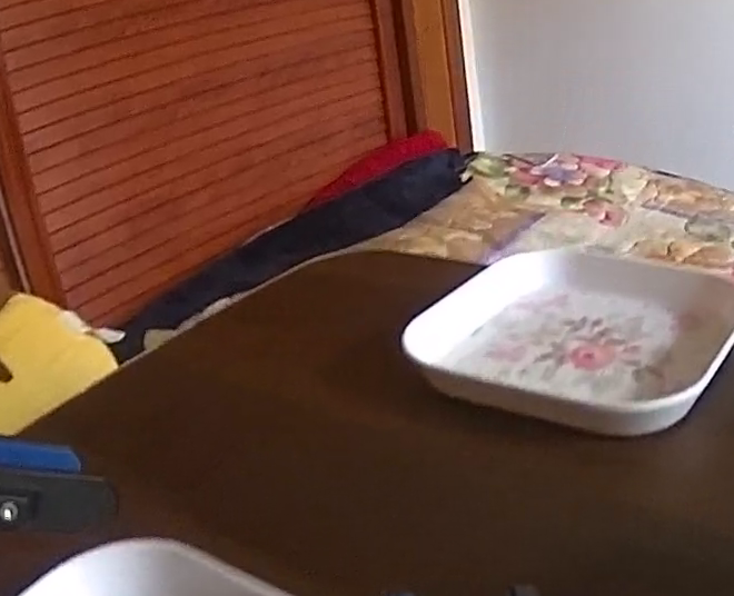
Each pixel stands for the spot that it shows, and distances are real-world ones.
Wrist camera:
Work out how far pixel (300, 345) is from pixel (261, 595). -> Approx. 230 mm
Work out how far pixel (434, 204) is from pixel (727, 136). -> Approx. 1092 mm
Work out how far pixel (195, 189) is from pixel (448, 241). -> Approx. 354 mm
